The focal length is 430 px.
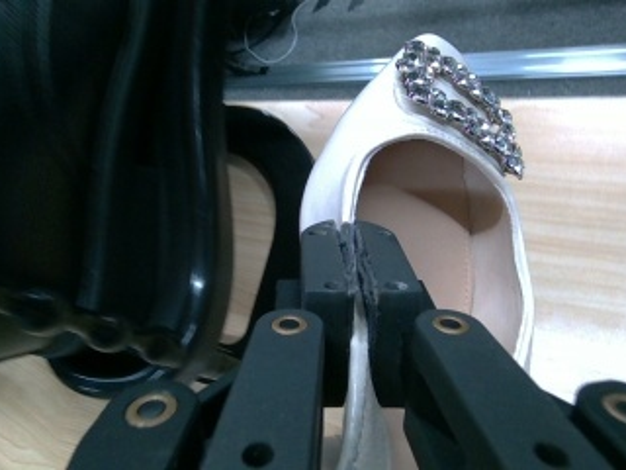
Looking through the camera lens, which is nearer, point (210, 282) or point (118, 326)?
point (118, 326)

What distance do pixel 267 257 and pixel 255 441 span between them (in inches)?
10.29

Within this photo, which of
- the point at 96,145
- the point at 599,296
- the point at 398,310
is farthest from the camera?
the point at 599,296

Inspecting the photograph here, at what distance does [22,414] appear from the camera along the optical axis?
34.8 centimetres

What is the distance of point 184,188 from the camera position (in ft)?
0.617

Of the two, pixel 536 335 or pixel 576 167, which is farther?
pixel 576 167

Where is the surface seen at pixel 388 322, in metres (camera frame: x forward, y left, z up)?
(0.080, -0.014, -0.016)

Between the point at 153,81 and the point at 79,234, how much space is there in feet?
0.240

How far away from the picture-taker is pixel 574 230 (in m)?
0.252

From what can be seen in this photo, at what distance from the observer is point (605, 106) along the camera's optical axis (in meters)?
0.276

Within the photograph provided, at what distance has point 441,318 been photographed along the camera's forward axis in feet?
0.243

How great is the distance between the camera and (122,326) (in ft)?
0.516

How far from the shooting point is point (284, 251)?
1.005 ft

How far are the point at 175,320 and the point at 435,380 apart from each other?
14.6 cm

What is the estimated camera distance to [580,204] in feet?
0.842

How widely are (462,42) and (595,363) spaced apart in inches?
47.01

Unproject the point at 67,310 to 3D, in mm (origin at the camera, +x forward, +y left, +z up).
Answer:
(138, 80, -25)

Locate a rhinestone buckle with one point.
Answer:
(458, 93)
